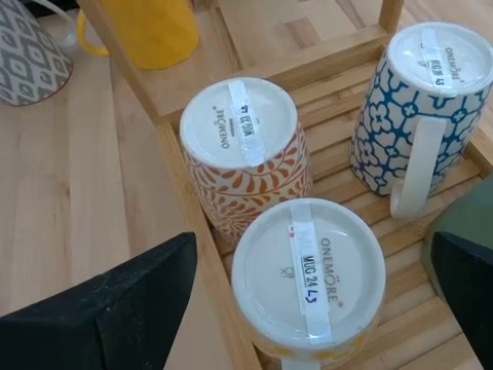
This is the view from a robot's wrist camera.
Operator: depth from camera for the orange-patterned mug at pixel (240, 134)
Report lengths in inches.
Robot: 7.0
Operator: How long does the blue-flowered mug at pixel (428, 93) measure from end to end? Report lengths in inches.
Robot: 5.0
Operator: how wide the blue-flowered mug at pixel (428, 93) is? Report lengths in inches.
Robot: 2.8
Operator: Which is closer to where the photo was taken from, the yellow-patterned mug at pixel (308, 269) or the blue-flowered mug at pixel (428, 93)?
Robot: yellow-patterned mug
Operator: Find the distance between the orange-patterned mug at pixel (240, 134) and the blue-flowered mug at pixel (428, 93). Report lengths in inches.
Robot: 4.2
